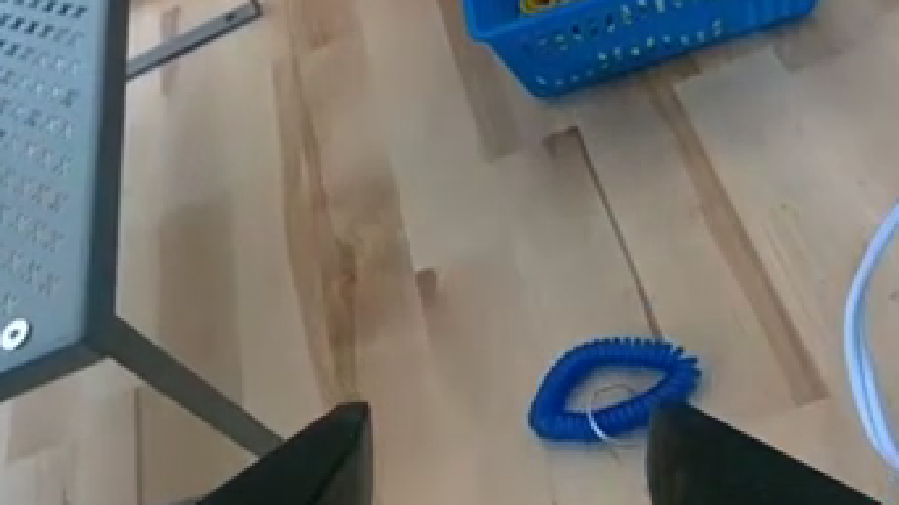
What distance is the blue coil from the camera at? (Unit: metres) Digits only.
0.303
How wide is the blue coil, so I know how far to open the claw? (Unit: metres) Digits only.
0.036
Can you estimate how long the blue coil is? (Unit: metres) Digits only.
0.055
